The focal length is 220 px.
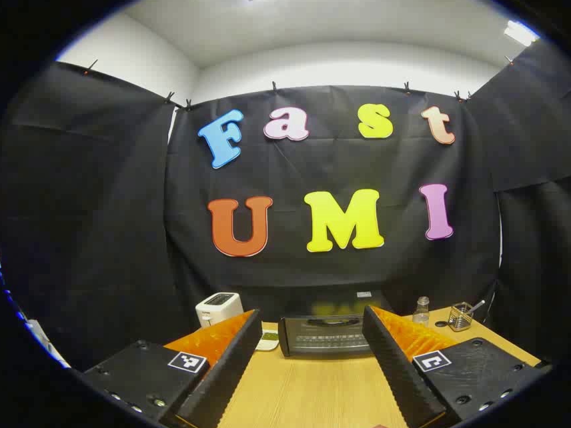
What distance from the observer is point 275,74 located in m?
1.022

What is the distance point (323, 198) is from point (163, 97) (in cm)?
107.0

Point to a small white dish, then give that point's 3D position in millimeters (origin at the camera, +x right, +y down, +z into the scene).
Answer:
[268, 339], at (-76, 497, 632)

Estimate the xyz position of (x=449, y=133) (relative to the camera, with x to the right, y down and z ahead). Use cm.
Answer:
(83.6, -49.7, 79.2)

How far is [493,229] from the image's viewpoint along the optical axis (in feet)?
2.244

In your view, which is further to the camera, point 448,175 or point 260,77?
point 260,77

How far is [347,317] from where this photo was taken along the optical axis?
18.09 inches

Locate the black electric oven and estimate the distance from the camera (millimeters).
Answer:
(327,335), 485 millimeters

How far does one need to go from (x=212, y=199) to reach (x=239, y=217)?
174 millimetres

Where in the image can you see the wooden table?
(303, 395)

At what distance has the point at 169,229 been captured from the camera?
90.1cm

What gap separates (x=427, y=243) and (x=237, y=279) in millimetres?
846

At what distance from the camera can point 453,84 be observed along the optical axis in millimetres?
849

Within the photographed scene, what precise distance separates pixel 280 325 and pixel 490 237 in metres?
1.067

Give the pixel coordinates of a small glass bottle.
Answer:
(421, 311)

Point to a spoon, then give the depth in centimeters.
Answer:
[478, 305], 40.6 centimeters

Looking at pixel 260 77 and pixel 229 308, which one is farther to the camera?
pixel 260 77

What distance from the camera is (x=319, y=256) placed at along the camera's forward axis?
0.839 metres

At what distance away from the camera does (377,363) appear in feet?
1.352

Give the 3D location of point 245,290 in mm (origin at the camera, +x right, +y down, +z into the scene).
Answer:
(-184, 372, 862)

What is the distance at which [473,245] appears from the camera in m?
0.703

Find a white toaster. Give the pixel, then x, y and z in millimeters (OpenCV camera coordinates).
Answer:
[219, 307], at (-235, 357, 642)

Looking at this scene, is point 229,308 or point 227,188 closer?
point 229,308
